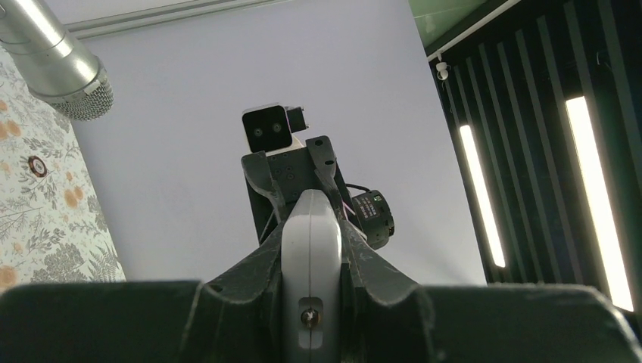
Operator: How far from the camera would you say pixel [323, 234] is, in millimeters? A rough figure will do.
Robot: From the lens, pixel [323, 234] is about 90 mm away.
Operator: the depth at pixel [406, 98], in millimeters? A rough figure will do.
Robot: Pixel [406, 98] appears at a camera distance of 934 mm.
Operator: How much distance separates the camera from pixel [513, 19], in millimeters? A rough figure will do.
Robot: Pixel [513, 19] has a depth from the camera of 1915 mm.
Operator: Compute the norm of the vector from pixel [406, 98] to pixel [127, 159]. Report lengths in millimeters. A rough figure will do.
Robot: The distance from pixel [406, 98] to pixel [127, 159] is 757 mm.
